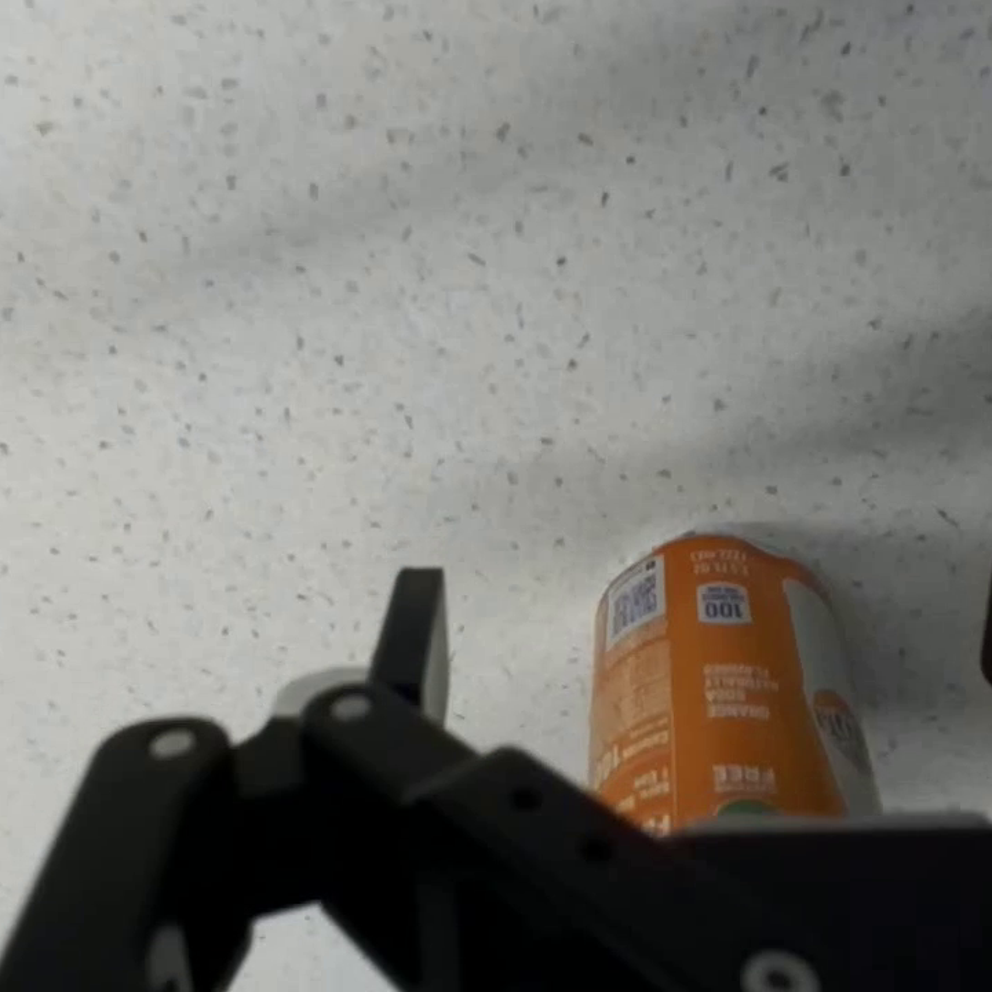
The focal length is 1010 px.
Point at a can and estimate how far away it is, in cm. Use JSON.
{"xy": [724, 721], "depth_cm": 18.2}
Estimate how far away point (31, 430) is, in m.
0.237
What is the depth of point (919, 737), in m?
0.266
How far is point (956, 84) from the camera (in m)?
0.182
